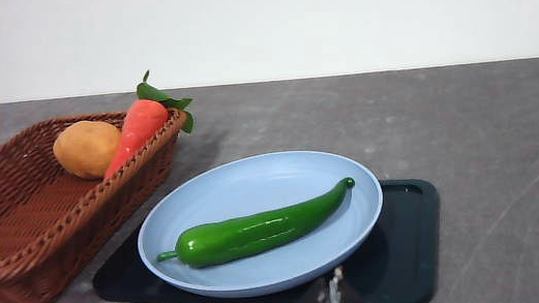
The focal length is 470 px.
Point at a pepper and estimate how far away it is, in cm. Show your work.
Position in the image: (216, 243)
Opposite edges: (160, 261), (340, 203)
Apparent size = sqrt((340 - 160)**2 + (261 - 203)**2) = 189 px
Physical size ~ 15.1 cm
Depth = focal length * physical size / apparent size = 470 * 15.1 / 189 = 37.6 cm
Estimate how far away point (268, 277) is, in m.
0.344
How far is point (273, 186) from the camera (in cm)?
45.1
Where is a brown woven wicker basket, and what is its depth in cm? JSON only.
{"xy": [28, 231], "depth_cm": 43.8}
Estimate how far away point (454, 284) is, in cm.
32.2
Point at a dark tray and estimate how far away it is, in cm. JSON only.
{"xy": [391, 270], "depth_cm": 33.7}
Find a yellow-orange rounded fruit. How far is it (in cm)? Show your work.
Position in the image: (84, 148)
Opposite edges: (74, 173), (94, 121)
Apparent size = sqrt((94 - 74)**2 + (173 - 121)**2) = 56 px
Physical size ~ 5.9 cm
Depth = focal length * physical size / apparent size = 470 * 5.9 / 56 = 49.5 cm
